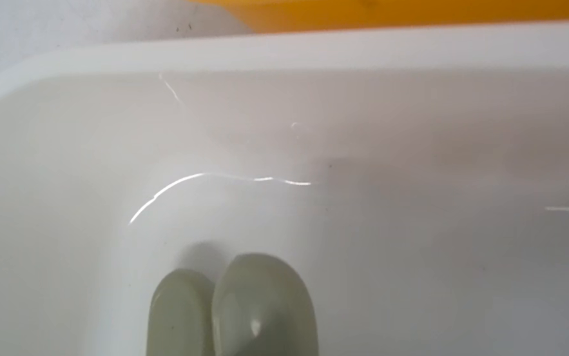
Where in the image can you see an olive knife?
(263, 315)

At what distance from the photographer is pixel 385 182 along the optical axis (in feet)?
0.381

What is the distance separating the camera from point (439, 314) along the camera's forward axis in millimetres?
110

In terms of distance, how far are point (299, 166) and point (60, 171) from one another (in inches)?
2.55

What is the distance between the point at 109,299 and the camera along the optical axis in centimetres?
13.8

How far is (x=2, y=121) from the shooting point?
0.306 feet

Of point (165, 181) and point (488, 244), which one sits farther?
point (165, 181)

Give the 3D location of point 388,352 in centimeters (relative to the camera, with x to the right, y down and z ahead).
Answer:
(2.6, 4.1, 11.3)

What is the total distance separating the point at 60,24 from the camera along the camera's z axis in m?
0.173

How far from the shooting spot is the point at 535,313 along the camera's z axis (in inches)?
4.06

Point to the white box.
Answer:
(44, 67)

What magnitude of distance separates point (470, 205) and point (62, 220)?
0.360 feet

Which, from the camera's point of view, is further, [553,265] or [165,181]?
[165,181]

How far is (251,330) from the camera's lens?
94 millimetres

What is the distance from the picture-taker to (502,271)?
0.106m

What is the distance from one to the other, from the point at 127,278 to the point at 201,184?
0.125 feet

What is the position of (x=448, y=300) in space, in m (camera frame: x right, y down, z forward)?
(0.040, 0.028, 0.110)

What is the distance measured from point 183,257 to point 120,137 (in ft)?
0.140

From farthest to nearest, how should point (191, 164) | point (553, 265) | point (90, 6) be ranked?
point (90, 6)
point (191, 164)
point (553, 265)
